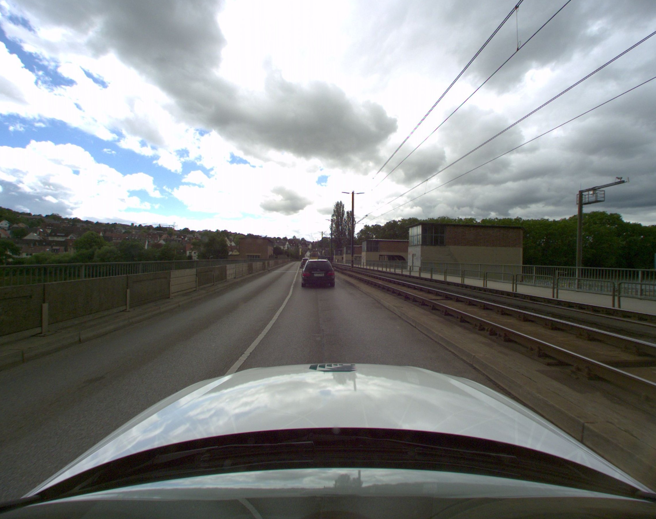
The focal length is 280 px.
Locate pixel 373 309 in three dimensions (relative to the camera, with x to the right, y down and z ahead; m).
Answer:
(1.35, 1.46, 8.31)

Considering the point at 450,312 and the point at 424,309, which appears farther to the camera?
the point at 424,309

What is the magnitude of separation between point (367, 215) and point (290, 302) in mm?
26970

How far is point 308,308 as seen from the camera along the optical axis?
340 inches

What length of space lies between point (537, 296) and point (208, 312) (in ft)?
43.2

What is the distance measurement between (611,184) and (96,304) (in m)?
42.8

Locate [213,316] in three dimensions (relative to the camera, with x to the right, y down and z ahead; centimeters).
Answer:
(-314, 152, 772)

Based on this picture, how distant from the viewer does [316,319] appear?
7.11 meters

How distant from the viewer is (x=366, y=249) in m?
58.7

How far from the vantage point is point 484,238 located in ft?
105

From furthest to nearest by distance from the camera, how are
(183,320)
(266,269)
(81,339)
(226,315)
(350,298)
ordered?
(266,269)
(350,298)
(226,315)
(183,320)
(81,339)

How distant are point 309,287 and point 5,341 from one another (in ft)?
37.0

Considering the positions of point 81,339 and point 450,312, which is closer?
point 81,339

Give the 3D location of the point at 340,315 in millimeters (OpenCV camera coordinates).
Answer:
(320, 1473, 7547)

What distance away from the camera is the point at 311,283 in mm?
13852

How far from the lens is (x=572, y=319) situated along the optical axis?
6.12 meters

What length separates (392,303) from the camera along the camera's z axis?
8.42 m

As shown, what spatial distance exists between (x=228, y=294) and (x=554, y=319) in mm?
10886

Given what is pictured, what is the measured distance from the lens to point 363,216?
36772 mm

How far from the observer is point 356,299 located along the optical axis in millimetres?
10287

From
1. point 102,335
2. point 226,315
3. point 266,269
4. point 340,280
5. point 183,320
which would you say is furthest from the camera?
point 266,269

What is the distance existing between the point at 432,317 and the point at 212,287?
936 centimetres
